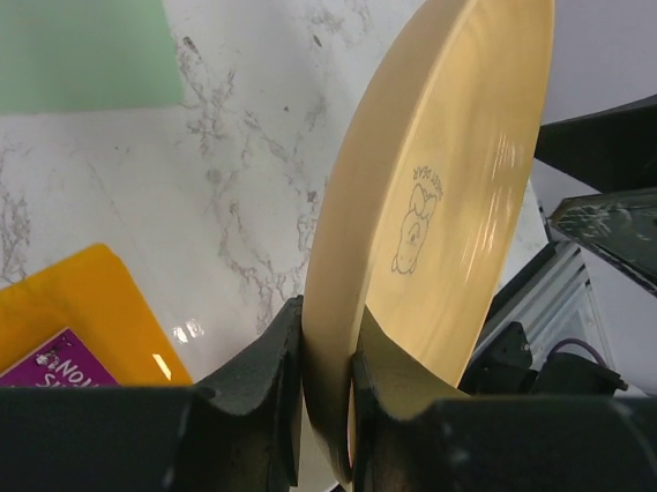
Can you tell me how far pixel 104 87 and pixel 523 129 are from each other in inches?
11.10

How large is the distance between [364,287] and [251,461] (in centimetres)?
4.4

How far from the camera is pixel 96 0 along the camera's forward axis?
321 millimetres

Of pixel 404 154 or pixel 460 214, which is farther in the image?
pixel 460 214

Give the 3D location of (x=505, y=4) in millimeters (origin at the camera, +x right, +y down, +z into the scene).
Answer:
(62, -85, 159)

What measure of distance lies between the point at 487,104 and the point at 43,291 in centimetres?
29.3

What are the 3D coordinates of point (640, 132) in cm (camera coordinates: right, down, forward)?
(16.8, -6.1, 24.2)

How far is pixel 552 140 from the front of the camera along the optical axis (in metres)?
0.253

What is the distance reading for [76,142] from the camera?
1.025ft

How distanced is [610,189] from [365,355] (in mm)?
236

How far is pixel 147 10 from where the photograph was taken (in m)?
0.342

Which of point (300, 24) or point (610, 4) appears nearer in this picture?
point (300, 24)

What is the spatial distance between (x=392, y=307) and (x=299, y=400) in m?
0.081

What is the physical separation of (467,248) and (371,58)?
1.014 feet

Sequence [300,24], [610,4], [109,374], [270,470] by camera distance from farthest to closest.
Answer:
[610,4]
[300,24]
[109,374]
[270,470]

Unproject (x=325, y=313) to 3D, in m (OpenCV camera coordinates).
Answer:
(-0.001, 0.015, 0.100)

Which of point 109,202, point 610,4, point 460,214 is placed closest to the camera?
point 460,214

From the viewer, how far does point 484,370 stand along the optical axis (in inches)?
21.30

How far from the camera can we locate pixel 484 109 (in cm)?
19.9

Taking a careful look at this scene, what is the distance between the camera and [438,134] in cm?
17.3

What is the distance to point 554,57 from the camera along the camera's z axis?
2.009ft

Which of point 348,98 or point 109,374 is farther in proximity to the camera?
point 348,98

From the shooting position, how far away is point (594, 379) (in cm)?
44.7
